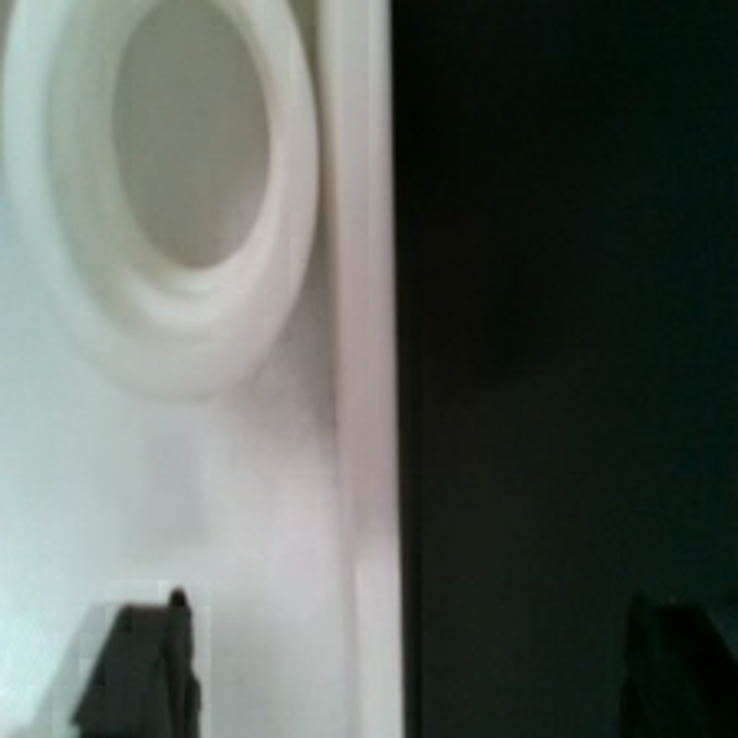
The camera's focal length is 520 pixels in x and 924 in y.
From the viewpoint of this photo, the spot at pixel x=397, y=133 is 9.1 centimetres away.
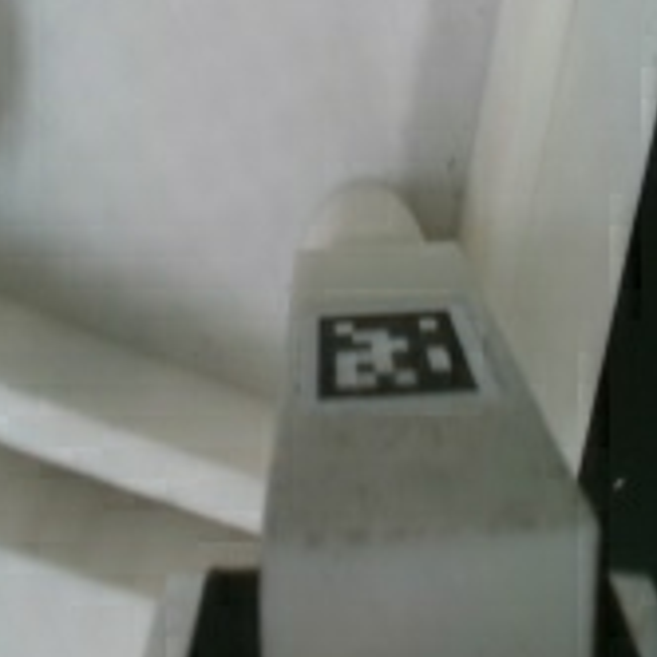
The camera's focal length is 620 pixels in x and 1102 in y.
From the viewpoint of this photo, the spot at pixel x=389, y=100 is 14.0 centimetres away.
